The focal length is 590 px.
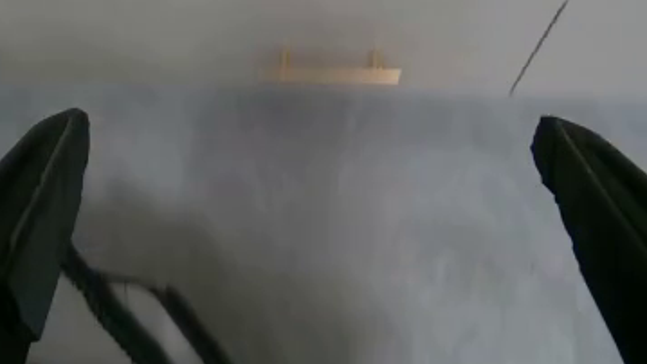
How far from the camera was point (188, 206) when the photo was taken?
0.768m

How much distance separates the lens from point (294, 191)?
0.767m

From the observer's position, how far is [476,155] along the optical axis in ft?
2.520

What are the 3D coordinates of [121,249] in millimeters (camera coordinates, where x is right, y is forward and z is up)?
(-264, 759, -88)

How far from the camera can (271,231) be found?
75.8 centimetres

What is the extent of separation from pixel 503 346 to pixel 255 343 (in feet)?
0.967

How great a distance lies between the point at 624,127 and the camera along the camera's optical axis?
0.770 meters

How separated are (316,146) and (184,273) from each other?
237mm

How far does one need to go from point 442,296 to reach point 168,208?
1.189 feet

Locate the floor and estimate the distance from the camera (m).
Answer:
[422, 271], 0.740 m

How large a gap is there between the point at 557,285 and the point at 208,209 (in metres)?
0.434

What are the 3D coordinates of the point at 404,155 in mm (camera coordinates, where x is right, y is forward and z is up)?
(102, 772, 35)

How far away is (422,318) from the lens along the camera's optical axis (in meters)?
0.728

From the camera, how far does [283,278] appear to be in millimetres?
750

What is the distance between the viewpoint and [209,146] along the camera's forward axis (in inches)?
30.98
